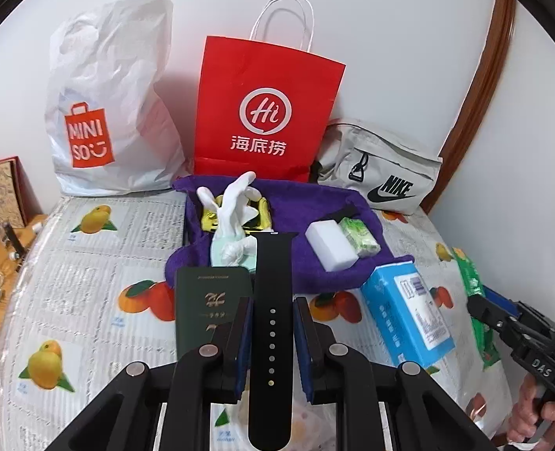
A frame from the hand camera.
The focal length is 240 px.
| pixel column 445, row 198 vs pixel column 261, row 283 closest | Pixel column 261, row 283. |
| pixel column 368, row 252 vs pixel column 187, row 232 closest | Pixel column 187, row 232. |
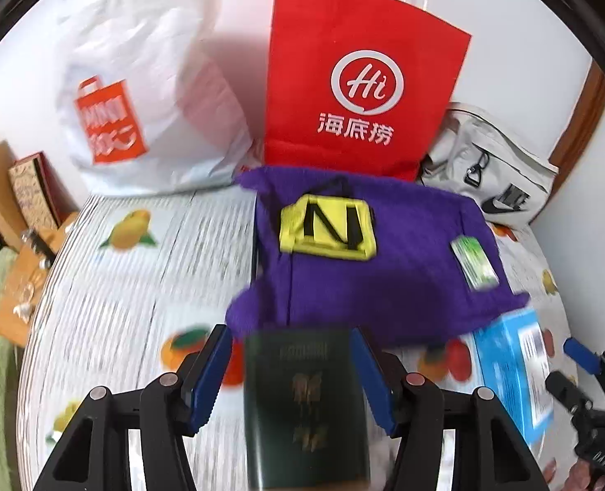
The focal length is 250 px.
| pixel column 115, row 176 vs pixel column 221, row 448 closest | Pixel column 221, row 448. |
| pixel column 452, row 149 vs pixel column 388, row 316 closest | Pixel column 388, row 316. |
